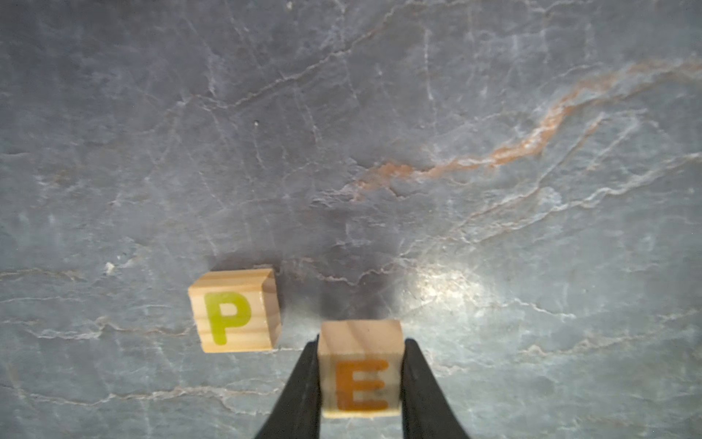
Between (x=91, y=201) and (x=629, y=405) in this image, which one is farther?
(x=629, y=405)

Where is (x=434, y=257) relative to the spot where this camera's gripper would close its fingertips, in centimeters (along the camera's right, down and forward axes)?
(3.6, -3.4, 1.2)

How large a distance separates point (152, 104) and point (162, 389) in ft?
0.43

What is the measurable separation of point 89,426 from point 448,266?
8.20 inches

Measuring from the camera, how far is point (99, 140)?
0.320 ft

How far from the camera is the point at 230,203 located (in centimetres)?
10.3

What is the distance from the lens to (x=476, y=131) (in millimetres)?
95

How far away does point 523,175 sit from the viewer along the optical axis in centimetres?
9.9

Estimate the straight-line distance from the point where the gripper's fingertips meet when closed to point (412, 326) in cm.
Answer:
3.5

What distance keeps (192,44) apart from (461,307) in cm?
14.8

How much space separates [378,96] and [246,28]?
0.05 meters

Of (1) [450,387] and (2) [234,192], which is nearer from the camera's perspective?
(2) [234,192]

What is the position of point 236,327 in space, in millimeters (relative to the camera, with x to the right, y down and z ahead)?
(-48, 43, 101)

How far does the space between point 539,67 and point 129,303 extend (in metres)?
0.20

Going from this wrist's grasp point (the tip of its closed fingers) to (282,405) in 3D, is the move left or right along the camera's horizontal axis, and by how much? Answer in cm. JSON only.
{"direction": "left", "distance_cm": 1.9}

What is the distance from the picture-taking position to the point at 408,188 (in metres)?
0.10

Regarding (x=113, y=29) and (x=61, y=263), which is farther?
(x=61, y=263)

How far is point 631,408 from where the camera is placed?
4.97 inches

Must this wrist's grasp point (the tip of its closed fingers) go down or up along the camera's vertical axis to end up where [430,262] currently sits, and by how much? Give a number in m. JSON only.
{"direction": "up", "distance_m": 0.032}

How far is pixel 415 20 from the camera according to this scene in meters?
0.09

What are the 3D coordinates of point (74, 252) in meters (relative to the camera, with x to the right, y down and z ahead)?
(-0.124, 0.015, 0.109)

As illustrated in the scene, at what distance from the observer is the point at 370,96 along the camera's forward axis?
0.303 feet

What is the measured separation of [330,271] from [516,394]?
11.3cm

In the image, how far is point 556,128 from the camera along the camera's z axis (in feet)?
0.31

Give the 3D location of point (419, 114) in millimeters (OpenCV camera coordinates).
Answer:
(25, -36, 94)
